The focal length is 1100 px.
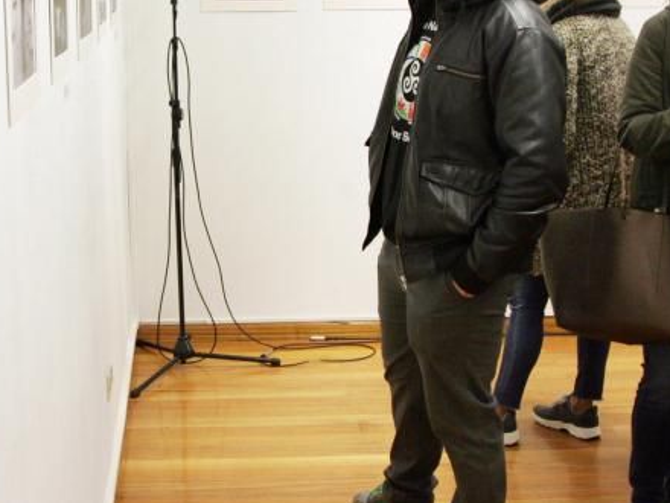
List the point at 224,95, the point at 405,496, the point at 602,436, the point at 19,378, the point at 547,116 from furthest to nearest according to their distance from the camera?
the point at 224,95 → the point at 602,436 → the point at 405,496 → the point at 547,116 → the point at 19,378

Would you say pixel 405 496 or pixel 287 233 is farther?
pixel 287 233

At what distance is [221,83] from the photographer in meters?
4.97

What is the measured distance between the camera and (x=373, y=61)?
16.6ft

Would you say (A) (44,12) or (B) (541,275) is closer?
(A) (44,12)

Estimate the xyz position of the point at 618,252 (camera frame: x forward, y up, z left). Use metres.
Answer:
(3.02, 0.00, -0.74)

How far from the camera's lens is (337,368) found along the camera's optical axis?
484cm

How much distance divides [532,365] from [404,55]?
1.52 m

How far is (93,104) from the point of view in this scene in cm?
308

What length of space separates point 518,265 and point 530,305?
1.34 meters

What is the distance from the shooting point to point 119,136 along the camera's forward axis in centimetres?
428

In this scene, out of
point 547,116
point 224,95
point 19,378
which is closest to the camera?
point 19,378

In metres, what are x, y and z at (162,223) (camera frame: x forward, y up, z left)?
(5.07, 0.13, 0.81)

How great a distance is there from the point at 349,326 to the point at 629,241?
2432 mm

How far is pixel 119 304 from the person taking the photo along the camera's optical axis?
413cm

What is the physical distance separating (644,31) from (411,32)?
0.64 metres

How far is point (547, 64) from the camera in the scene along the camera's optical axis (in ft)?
8.54

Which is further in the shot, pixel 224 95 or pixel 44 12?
pixel 224 95

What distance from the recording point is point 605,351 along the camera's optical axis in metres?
4.22

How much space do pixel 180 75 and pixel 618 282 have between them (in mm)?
2562

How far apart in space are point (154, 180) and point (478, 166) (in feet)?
8.50

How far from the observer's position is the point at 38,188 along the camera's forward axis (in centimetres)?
190

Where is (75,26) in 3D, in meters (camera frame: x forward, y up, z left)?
(2.48, 0.52, 0.60)
